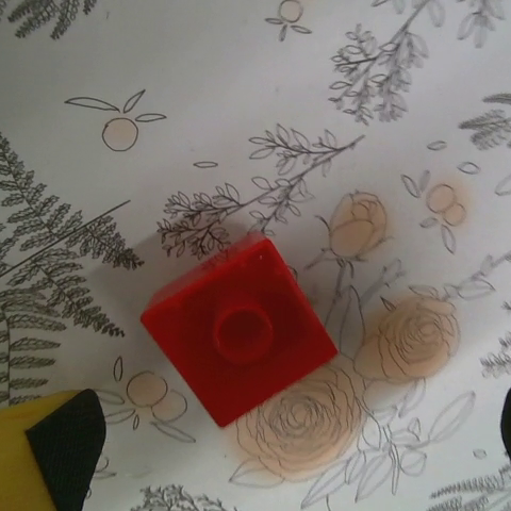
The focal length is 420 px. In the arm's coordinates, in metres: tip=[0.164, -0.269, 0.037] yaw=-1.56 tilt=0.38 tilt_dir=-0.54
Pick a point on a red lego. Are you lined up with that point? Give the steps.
Red lego: pixel (236, 325)
Spot straight below the gripper: (282, 366)
Gap right in the picture ~ -0.014 m
Gap up in the picture ~ 0.020 m
Picture right, in the arm's axes = (cos(yaw), sin(yaw)) = (cos(-1.56), sin(-1.56)) = (0.011, -1.000)
Picture up, in the arm's axes = (-sin(yaw), cos(yaw)) = (1.000, 0.011)
Move = gap right * picture right + gap up * picture up = -0.014 * (0.011, -1.000) + 0.020 * (1.000, 0.011) = (0.020, 0.014) m
Target = tip + move = (0.164, -0.269) + (0.020, 0.014) = (0.184, -0.255) m
Distance to move = sqrt(0.020**2 + 0.014**2) = 0.024 m
Lined up (within 0.02 m)? 0.024 >= 0.02, so no
